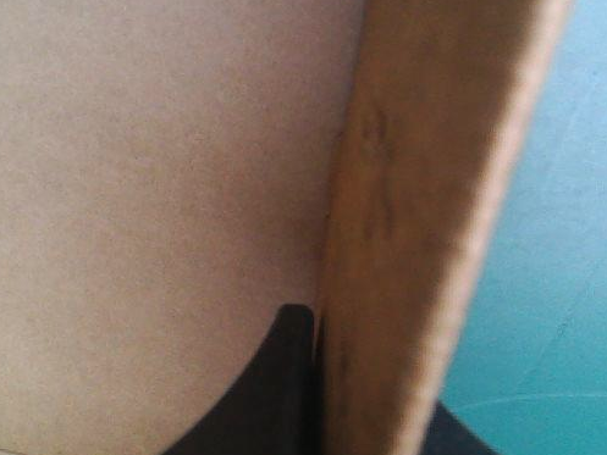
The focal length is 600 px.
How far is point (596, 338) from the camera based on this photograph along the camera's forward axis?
0.544 ft

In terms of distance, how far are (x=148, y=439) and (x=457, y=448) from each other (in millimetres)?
129

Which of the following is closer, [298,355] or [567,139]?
[298,355]

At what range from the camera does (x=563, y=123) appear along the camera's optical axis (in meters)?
0.14

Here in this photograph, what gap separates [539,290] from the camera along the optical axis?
6.37 inches

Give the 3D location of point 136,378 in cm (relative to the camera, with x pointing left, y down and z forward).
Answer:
(4.6, 4.2, 17.3)

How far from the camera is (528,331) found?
0.546 feet

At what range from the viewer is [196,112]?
5.65 inches

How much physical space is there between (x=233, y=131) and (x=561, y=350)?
0.352ft

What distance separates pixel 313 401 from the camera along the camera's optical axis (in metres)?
0.10

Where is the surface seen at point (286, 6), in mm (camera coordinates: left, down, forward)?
(4, -50, 133)

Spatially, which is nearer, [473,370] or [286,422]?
[286,422]

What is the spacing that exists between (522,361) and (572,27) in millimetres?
90

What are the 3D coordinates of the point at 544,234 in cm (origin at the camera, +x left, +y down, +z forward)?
(-6.2, 0.2, 15.6)

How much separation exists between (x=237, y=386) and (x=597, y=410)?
0.424 feet

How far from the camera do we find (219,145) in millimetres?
146

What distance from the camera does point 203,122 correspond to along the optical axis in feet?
0.47

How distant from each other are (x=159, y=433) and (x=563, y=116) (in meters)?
0.14

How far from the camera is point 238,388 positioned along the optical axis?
89 millimetres

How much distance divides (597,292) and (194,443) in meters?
0.13
